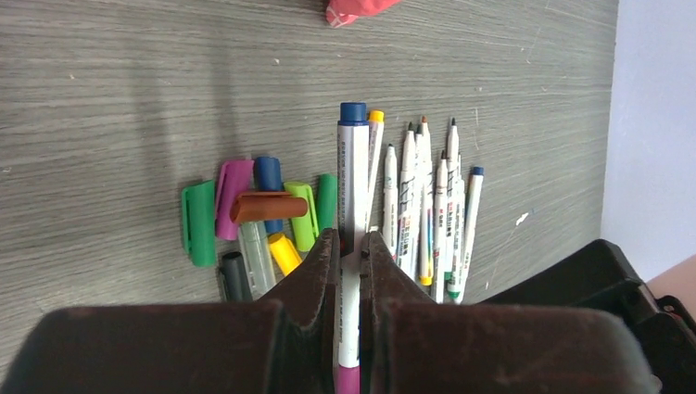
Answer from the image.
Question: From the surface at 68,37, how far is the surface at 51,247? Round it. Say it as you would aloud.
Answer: eight centimetres

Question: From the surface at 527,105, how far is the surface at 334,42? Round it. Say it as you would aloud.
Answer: twenty-six centimetres

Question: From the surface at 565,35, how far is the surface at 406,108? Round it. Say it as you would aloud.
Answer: thirty centimetres

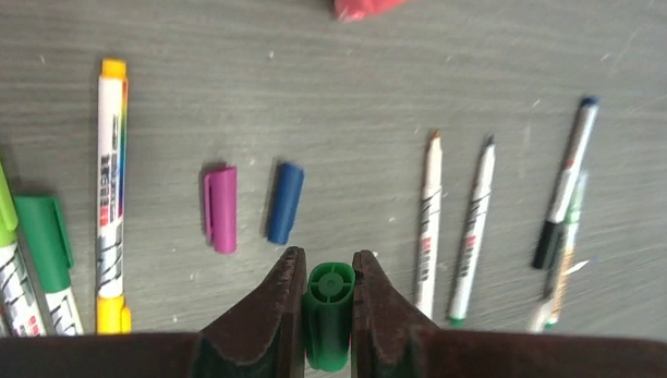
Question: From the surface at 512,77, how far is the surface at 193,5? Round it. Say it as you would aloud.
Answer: twenty-one centimetres

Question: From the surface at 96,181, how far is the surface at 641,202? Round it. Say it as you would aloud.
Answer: forty-seven centimetres

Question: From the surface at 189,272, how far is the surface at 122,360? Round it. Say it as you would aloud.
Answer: twenty centimetres

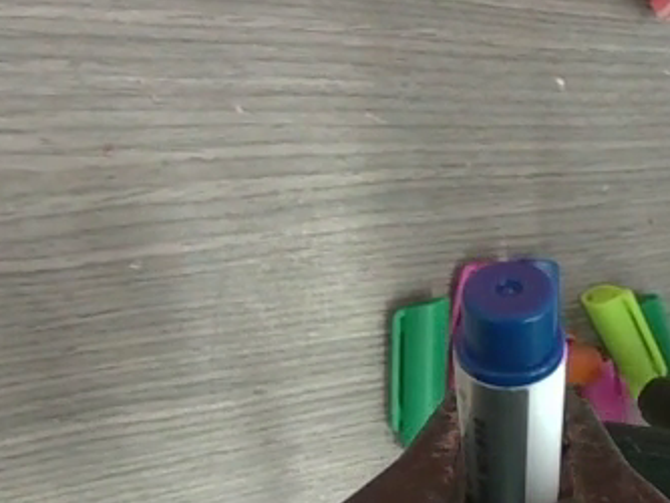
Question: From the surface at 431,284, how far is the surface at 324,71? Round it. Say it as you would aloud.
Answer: six centimetres

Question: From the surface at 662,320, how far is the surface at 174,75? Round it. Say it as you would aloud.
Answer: sixteen centimetres

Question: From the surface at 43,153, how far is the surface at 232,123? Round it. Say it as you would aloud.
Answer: four centimetres

